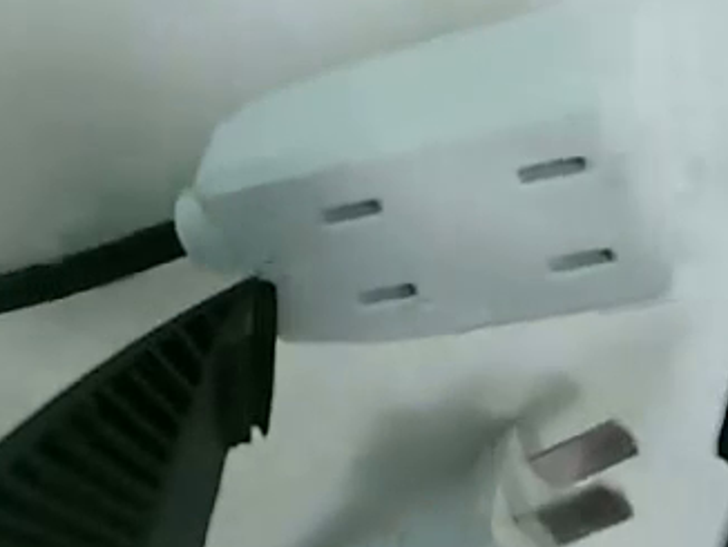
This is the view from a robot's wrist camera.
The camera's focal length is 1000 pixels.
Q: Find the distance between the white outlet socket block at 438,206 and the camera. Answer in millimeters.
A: The white outlet socket block at 438,206 sits about 108 mm away.
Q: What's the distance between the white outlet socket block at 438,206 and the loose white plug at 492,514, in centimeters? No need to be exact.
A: Estimated: 5 cm.
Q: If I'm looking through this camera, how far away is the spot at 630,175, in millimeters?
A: About 102 mm.
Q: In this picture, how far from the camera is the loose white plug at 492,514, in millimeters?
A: It's 136 mm away.
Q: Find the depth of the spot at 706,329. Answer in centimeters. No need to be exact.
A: Somewhere near 14 cm.
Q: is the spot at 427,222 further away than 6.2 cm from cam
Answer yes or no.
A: Yes
